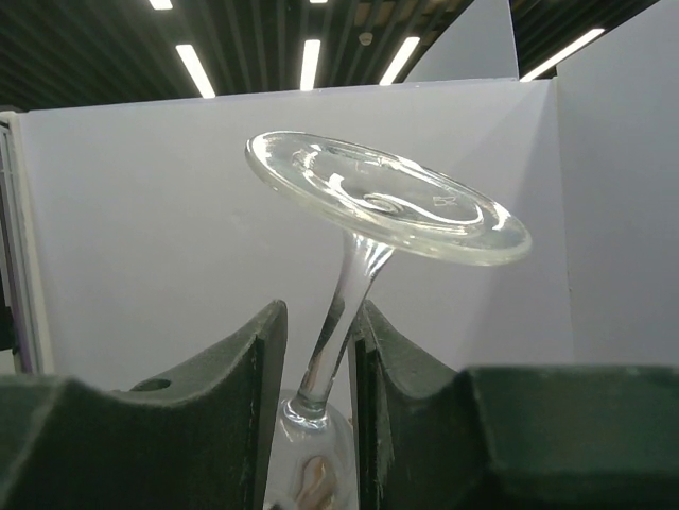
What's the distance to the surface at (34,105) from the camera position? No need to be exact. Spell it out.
three hundred forty-four centimetres
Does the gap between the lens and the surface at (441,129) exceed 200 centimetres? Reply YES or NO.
NO
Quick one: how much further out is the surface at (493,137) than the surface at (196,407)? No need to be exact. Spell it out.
seventy-nine centimetres
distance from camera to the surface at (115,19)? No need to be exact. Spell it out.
two hundred sixty-two centimetres
